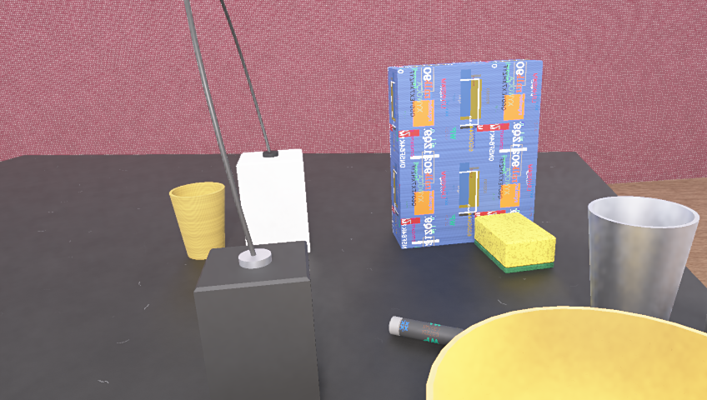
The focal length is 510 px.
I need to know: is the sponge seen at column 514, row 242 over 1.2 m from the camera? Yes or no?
No
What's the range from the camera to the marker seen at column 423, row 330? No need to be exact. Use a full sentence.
Measured from the camera, the marker seen at column 423, row 330 is 0.43 m away.
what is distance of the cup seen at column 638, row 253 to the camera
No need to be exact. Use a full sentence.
In camera coordinates, the cup seen at column 638, row 253 has a depth of 0.38 m.
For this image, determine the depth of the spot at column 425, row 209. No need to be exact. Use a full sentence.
The camera is separated from the spot at column 425, row 209 by 0.62 m.
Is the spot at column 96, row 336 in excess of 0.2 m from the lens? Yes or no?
Yes
